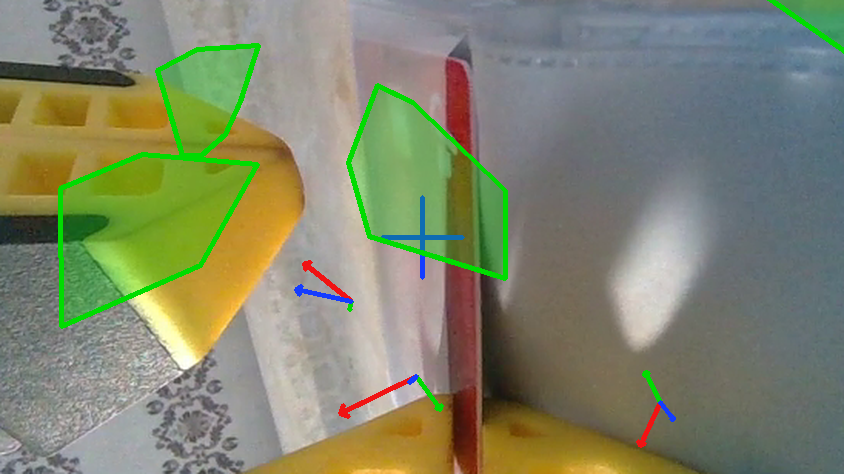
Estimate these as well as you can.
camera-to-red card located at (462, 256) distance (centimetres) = 9
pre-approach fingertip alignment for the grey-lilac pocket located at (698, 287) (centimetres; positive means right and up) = [+2, +4]
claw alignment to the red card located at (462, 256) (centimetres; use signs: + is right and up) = [+0, +2]
